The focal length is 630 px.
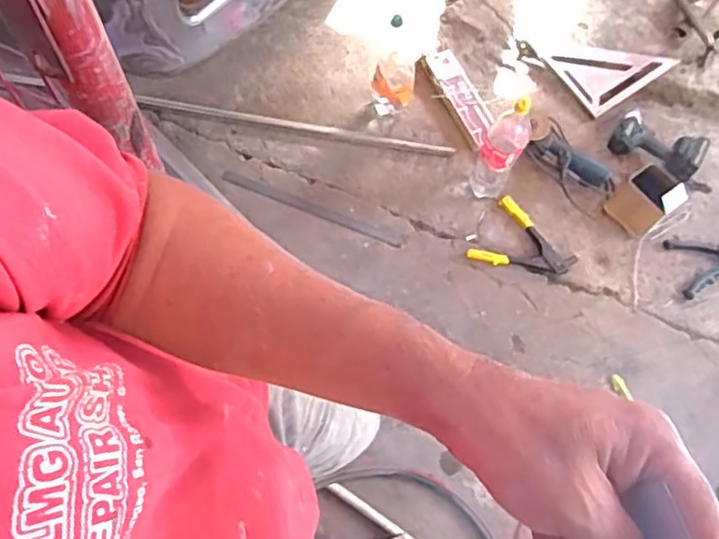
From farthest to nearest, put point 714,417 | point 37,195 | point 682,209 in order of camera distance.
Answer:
point 682,209
point 714,417
point 37,195

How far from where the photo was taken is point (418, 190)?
173.2 centimetres

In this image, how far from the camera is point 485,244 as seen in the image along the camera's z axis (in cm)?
169.0

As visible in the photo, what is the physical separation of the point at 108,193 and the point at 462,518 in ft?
4.435

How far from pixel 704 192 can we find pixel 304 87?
1200 millimetres

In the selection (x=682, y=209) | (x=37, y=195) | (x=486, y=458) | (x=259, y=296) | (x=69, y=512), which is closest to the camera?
(x=69, y=512)

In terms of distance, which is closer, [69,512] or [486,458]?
[69,512]

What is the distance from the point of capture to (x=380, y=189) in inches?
67.57

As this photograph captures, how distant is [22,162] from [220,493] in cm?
21.1

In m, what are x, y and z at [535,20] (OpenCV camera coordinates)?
(0.561, -0.800, 2.043)

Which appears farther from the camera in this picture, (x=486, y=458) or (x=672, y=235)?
(x=672, y=235)

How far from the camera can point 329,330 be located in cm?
30.8

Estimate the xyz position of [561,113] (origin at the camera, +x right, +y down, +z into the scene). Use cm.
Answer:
(60.9, -47.1, 192.3)

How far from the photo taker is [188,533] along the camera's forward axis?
1.042 ft

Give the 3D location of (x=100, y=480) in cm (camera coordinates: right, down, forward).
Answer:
(-9.8, 8.0, 23.5)

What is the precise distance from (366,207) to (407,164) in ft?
0.589

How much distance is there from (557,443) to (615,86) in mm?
1957

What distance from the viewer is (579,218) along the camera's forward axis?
5.694 feet

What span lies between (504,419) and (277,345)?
0.117 m

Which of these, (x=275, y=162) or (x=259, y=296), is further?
(x=275, y=162)

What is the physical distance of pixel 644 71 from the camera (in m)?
2.001

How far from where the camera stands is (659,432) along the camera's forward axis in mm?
268

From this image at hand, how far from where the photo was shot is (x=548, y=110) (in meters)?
1.913
